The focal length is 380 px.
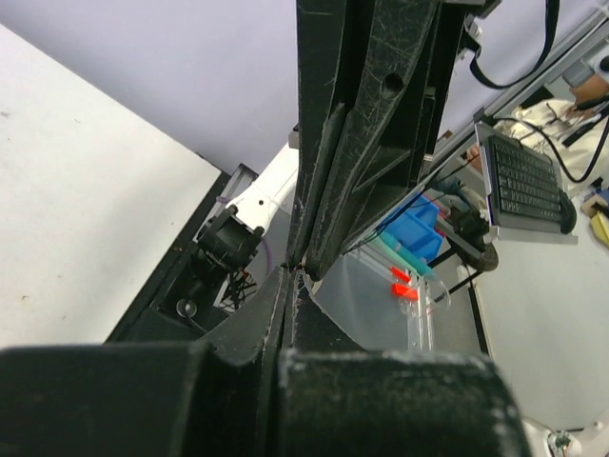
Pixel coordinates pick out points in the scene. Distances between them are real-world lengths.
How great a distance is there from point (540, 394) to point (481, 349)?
48.3cm

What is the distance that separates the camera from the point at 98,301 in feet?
1.620

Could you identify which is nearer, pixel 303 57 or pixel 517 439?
pixel 517 439

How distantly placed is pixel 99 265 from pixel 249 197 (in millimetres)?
233

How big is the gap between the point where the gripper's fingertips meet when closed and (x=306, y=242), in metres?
0.015

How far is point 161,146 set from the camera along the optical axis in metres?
0.726

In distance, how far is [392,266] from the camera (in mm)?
957

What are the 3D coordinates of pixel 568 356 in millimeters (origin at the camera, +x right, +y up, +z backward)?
(1468, -682, -2039)

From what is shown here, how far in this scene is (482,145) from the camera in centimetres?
58.9

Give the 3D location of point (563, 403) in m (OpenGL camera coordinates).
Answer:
(1.375, -0.896, -1.946)

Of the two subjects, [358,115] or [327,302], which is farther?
[327,302]

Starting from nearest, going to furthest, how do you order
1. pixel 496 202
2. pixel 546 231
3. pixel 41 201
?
1. pixel 41 201
2. pixel 496 202
3. pixel 546 231

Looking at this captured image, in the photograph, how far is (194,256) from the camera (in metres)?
0.583

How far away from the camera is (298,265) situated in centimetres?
14.9

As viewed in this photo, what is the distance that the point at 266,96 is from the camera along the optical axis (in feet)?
2.330

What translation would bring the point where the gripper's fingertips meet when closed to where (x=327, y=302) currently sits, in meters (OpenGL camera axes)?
(0.056, -0.122, -0.604)

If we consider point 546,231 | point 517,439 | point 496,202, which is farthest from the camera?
point 546,231

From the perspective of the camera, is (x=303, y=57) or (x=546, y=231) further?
(x=546, y=231)

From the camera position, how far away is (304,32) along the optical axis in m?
0.147

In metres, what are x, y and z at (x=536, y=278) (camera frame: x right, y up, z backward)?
(1.553, -0.304, -2.463)

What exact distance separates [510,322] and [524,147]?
7.146 ft

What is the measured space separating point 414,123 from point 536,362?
254.4cm

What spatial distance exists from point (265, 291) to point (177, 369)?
0.081 m

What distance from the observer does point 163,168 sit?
695 mm

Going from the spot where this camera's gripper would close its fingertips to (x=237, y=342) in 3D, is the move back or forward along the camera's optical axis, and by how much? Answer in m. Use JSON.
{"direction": "back", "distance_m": 0.071}

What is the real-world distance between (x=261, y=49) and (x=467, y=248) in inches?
42.43

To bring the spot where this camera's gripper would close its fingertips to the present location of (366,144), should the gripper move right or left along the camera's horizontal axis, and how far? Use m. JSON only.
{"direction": "right", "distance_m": 0.030}
